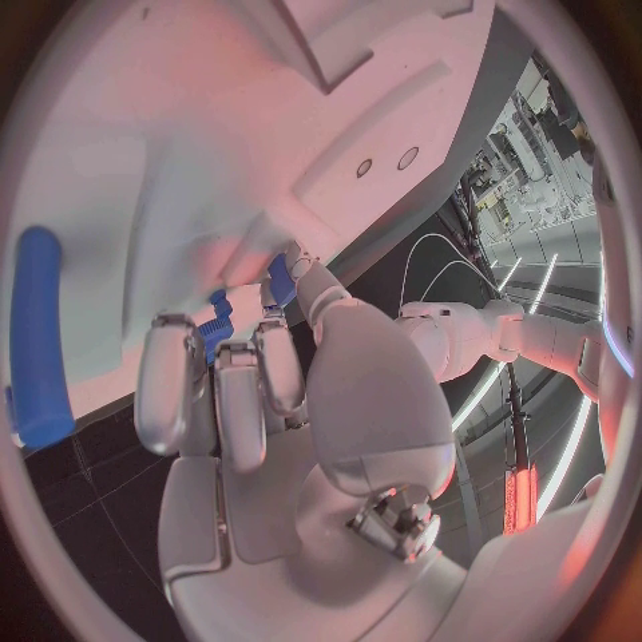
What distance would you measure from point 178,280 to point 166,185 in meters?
0.054

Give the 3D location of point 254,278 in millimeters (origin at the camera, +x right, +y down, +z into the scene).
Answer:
(-49, -28, 142)

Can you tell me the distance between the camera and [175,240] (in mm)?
66

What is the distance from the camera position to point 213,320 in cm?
16.2

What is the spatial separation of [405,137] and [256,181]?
105 millimetres

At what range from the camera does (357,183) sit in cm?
11.6

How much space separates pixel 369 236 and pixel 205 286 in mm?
250

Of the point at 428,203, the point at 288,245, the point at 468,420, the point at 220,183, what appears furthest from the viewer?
the point at 468,420

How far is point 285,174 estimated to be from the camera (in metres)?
0.080

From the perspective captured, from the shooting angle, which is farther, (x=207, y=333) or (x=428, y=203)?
(x=428, y=203)

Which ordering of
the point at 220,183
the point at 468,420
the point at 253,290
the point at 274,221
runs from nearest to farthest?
1. the point at 220,183
2. the point at 274,221
3. the point at 253,290
4. the point at 468,420

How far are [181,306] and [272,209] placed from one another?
0.273 ft

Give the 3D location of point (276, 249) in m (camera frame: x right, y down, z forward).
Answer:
(-0.029, -0.043, 0.129)

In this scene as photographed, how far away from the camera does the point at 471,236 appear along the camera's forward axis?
495mm

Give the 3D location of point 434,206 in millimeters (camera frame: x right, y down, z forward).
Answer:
(333, -256, 405)

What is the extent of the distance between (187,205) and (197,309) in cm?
8.6

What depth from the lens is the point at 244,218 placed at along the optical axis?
87 mm

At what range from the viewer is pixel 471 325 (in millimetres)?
235

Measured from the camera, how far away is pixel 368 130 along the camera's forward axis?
0.244ft

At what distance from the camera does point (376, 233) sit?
0.286m

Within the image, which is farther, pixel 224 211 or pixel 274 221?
pixel 274 221

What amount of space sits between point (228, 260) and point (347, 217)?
4.25 inches
